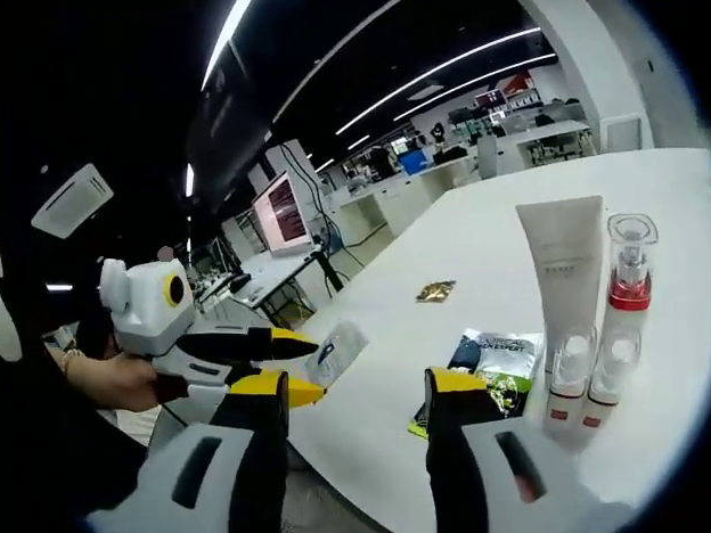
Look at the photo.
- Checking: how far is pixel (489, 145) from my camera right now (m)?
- 1.694 m
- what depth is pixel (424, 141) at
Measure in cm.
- 499.7 cm
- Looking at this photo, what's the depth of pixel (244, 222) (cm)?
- 433.6 cm
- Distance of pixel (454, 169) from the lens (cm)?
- 256.0 cm
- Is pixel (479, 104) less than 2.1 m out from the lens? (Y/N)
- N
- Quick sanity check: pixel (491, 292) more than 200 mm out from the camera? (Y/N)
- Y
